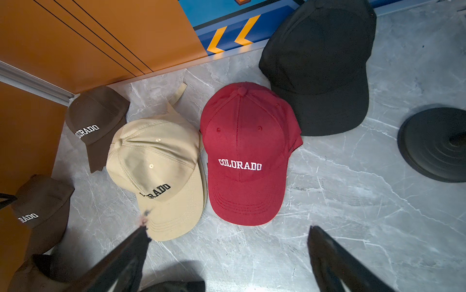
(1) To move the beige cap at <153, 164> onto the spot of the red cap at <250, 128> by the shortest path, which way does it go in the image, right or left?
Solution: right
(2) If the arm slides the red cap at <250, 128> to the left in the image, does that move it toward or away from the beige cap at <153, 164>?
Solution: toward
